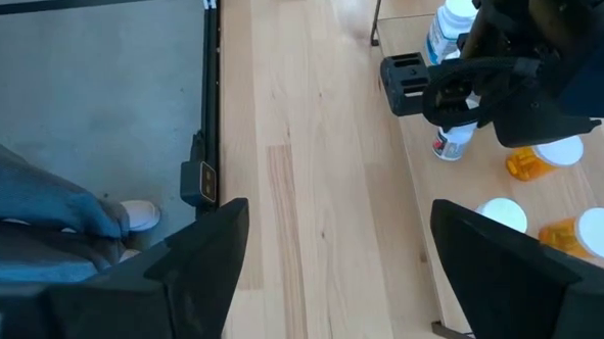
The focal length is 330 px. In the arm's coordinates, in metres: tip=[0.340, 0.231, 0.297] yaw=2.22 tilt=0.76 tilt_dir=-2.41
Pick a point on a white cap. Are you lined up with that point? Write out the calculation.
White cap: pixel (603, 231)
Spot straight below the gripper: (343, 270)
Error right in the picture ≈ 0.233 m
Error up in the picture ≈ 0.024 m
Picture right, in the arm's axes = (cos(yaw), sin(yaw)) = (cos(2.22), sin(2.22)) = (-0.605, 0.797)
Picture up, in the arm's axes = (-sin(yaw), cos(yaw)) = (-0.797, -0.605)
Move = error right × picture right + error up × picture up = 0.233 × (-0.605, 0.797) + 0.024 × (-0.797, -0.605) = (-0.160, 0.171) m
Goal = tip + move = (0.340, 0.231) + (-0.160, 0.171) = (0.180, 0.402) m
Length of the move = √((-0.160)² + 0.171²) = 0.234 m
Lined up (within 0.02 m)? 0.234 ≥ 0.02, so no
